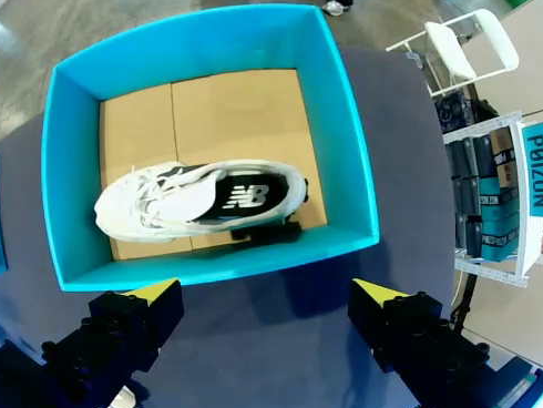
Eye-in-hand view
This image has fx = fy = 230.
### If a scanner swept across the photo starting from its left edge, which would it reach first, the white shoe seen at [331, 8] or the tongue?
the tongue

### After a pan to centre the sneaker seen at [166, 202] that goes twice as far as needed, on which side of centre does the sneaker end up, right or left?
right

### If I poke the left side of the black insole, as seen in the image, does it move closer to the white shoe?
yes

### If this were one lens of a stereo pair, which would show the smaller disparity between left and right images: the tongue or the white shoe?
the white shoe

### If you index the photo as a matrix with rows counted from the top, does the white shoe sit in a later row than the black insole?
no

### Sorting objects by depth in ascending order, with depth measured from the camera, which comes first, the white shoe or the tongue?
the tongue

